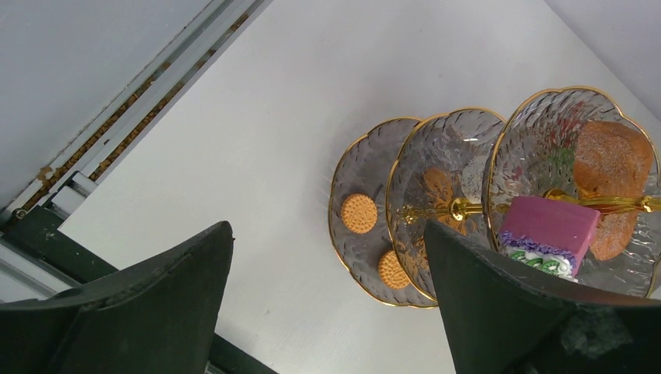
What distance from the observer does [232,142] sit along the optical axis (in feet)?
1.31

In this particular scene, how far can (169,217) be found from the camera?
0.37 meters

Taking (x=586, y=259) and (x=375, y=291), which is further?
(x=375, y=291)

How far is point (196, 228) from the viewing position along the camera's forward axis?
379mm

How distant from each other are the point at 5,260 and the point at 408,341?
17.82 inches

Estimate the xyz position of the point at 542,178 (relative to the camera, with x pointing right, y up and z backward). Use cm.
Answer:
(13.7, 0.6, -21.6)

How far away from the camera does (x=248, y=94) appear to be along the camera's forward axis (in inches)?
16.11

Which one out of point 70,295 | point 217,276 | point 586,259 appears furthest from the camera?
point 586,259

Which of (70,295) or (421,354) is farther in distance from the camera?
(421,354)

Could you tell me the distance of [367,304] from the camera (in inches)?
16.74

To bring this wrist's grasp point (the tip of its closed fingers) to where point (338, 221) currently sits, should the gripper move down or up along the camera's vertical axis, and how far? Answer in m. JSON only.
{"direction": "down", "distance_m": 0.024}

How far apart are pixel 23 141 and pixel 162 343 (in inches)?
14.46

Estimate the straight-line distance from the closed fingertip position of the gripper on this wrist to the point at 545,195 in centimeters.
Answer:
15.7

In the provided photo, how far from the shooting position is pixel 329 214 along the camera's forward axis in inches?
16.43

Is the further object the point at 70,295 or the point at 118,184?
the point at 118,184

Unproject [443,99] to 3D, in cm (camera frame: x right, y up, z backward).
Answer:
(16.3, 12.9, -48.6)

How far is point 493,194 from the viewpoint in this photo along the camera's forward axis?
0.20 m

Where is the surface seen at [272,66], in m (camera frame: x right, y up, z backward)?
(-0.075, 0.153, -0.421)

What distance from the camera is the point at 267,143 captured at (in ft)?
1.35

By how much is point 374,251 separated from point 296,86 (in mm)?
233

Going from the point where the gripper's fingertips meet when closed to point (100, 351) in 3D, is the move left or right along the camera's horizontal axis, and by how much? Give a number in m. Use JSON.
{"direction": "left", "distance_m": 0.043}

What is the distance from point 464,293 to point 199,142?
1.162ft

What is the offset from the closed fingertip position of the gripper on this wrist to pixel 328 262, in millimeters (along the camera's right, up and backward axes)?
(-3, -75, -267)

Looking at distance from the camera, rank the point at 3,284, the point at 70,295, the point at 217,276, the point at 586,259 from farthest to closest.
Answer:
the point at 3,284 → the point at 586,259 → the point at 217,276 → the point at 70,295

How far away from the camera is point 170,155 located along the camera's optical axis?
37.8 cm

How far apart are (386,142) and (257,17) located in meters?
0.23

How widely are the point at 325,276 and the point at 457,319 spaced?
0.31m
